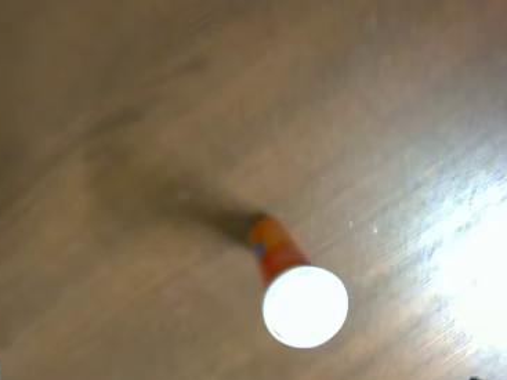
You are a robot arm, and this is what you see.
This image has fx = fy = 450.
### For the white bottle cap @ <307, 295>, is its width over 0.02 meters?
yes

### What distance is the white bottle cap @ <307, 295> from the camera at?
7.2 inches

